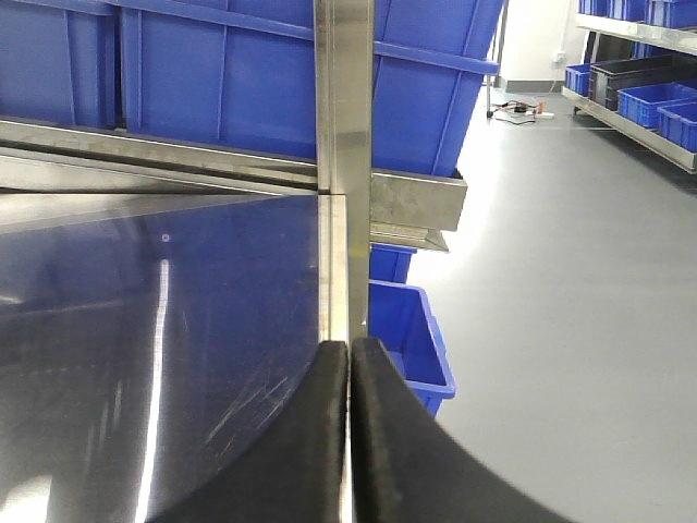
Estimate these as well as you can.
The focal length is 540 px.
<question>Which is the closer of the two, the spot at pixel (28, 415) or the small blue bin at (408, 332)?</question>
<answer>the spot at pixel (28, 415)</answer>
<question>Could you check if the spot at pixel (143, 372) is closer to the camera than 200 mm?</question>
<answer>nope</answer>
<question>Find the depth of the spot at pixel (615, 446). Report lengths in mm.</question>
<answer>1318 mm</answer>
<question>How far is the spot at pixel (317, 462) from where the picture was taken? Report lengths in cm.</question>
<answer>7.1 cm</answer>
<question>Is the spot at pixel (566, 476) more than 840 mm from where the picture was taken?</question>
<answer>yep</answer>
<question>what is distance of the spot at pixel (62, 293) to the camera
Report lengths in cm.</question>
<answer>42.8 cm</answer>
